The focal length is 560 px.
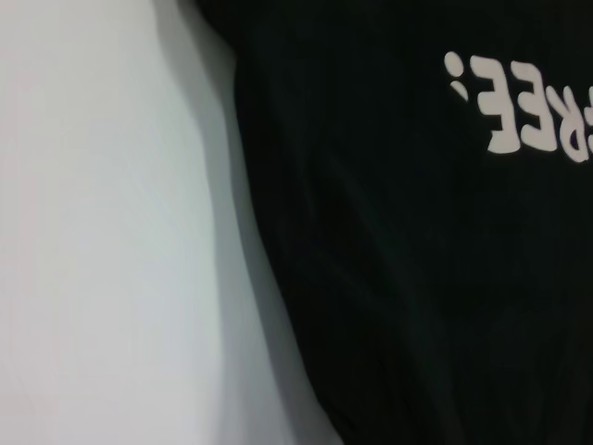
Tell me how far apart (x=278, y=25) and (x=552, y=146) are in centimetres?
20.3

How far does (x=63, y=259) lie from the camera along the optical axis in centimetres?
16.4

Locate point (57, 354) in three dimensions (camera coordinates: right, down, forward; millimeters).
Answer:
(-64, 35, 156)

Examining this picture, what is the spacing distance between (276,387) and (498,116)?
0.203 meters

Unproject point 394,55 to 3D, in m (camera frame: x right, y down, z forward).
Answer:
(0.049, -0.081, 0.267)

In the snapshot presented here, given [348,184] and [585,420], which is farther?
[585,420]

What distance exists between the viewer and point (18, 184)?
6.37 inches

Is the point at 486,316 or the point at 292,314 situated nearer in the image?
the point at 292,314

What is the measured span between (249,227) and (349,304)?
0.046 metres

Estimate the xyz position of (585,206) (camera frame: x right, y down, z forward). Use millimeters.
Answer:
(179, -12, 346)

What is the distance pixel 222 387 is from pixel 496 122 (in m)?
0.213

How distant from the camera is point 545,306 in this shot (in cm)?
29.2

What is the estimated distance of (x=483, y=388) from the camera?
0.819 feet

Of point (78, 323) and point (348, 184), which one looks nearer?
point (78, 323)

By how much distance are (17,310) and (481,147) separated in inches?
9.09

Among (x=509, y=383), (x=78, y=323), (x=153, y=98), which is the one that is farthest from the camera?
(x=509, y=383)

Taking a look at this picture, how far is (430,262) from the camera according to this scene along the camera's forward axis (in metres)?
0.248

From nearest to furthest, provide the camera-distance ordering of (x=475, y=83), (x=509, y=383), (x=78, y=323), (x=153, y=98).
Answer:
(x=78, y=323) → (x=153, y=98) → (x=509, y=383) → (x=475, y=83)

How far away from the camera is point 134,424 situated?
0.163 metres

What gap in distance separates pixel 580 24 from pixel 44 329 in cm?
40.9

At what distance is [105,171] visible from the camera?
0.178 metres

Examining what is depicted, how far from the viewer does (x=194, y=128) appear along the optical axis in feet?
0.660

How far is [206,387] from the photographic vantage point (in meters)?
0.178
